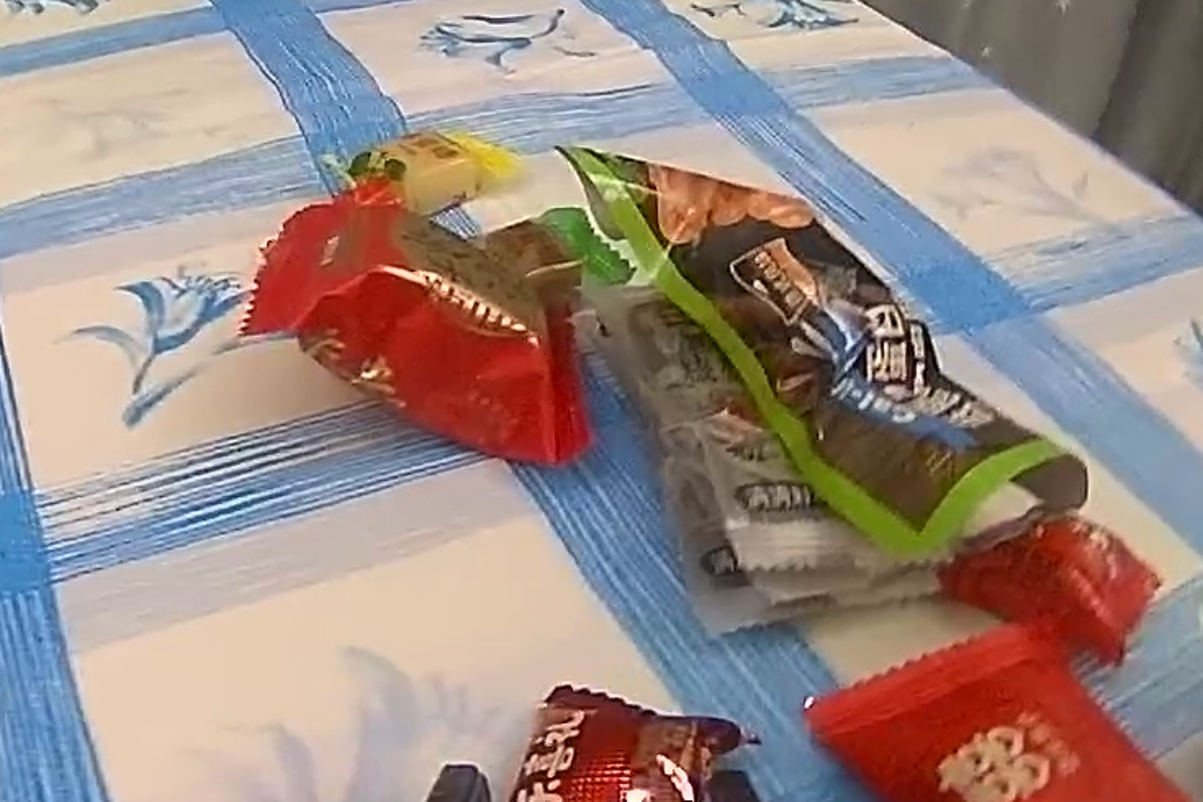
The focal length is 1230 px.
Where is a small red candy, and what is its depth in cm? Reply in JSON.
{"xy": [1058, 580], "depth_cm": 19.8}
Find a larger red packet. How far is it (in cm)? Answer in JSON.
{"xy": [437, 331], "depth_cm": 21.7}
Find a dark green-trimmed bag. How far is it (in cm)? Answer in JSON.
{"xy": [797, 349], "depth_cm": 20.9}
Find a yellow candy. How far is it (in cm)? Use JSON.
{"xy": [437, 162], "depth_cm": 29.6}
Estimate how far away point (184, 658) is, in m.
0.190
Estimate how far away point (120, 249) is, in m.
0.271
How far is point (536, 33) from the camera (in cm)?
37.9
